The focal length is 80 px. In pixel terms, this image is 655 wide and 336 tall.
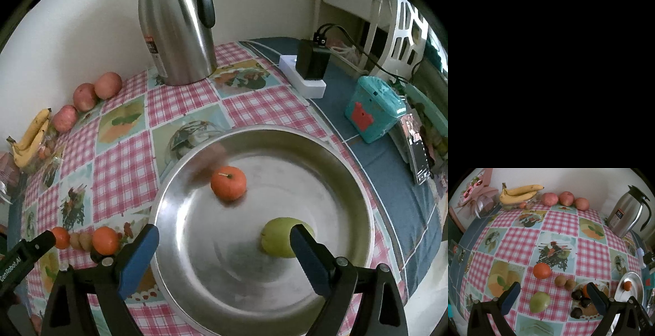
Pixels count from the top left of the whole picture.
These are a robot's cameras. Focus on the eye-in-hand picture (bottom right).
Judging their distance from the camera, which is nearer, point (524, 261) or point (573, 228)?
point (524, 261)

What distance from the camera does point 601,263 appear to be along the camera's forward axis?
20.8 cm

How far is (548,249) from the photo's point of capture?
0.22 m

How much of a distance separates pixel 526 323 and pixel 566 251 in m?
0.22

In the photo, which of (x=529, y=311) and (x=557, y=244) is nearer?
(x=529, y=311)

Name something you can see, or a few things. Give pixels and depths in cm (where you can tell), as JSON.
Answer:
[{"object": "steel kettle", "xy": [625, 211]}, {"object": "orange", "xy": [541, 271], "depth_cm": 16.1}]

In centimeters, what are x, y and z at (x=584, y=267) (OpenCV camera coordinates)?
(8.4, 2.4, 20.2)

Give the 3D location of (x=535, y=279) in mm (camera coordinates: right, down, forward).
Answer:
(-41, 50, 186)

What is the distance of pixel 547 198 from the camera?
0.27 m

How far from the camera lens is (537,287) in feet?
0.58

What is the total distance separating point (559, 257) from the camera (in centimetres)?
21.1

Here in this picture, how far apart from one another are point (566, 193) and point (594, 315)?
470 millimetres

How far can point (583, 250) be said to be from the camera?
0.22 metres

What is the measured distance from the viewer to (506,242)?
0.22 meters

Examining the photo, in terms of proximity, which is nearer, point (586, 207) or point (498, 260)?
point (498, 260)

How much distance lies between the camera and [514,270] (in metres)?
0.19

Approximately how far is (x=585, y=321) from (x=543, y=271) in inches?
6.73

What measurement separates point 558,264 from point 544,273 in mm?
54
